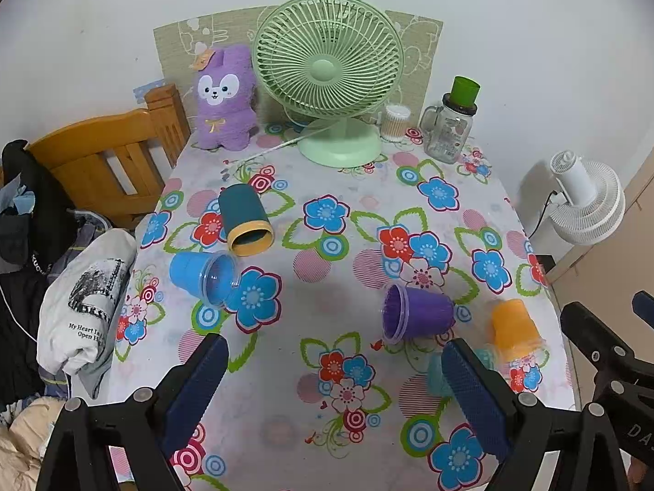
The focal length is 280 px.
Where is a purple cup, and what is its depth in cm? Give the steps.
Position in the image: (412, 313)
Edge pixels: (418, 288), (418, 337)
Apparent span = 337 - 288 = 49 px
Physical span ≈ 5.7 cm
Depth = focal length × physical span / apparent span = 280 × 5.7 / 49 = 32.6 cm
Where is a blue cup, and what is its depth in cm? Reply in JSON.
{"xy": [217, 285], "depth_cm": 37.3}
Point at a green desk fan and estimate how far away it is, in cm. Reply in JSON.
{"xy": [326, 55], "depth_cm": 30.0}
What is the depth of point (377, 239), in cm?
43.4
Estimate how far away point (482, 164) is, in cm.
56.9
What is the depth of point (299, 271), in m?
0.40
